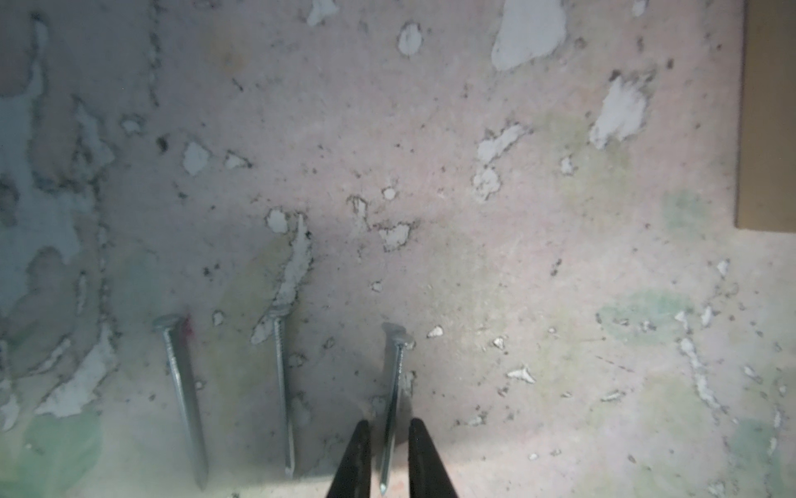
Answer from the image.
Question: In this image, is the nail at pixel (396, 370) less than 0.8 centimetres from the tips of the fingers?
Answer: no

